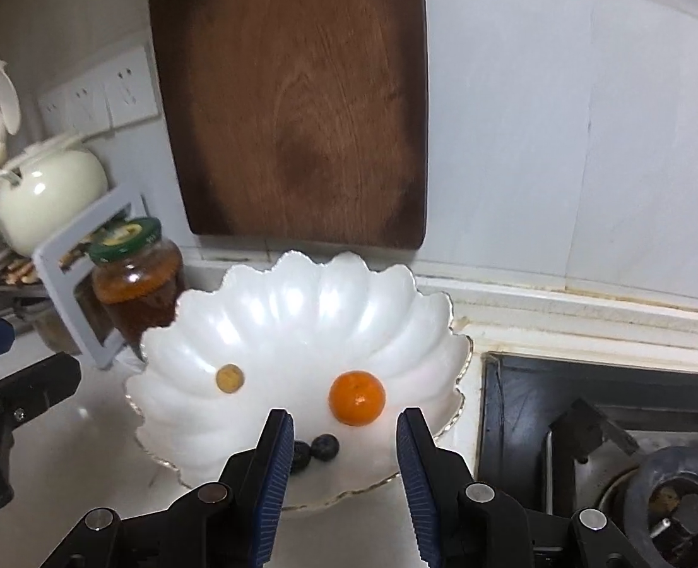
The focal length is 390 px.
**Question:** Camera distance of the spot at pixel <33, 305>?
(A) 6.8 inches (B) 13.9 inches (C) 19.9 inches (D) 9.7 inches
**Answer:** (B)

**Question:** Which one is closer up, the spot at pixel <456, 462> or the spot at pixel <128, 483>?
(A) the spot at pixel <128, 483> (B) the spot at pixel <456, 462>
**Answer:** (B)

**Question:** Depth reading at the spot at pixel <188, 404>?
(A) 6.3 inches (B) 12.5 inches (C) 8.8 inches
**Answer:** (B)

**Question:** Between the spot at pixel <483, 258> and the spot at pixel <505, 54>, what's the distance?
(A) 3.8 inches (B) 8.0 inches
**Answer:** (B)

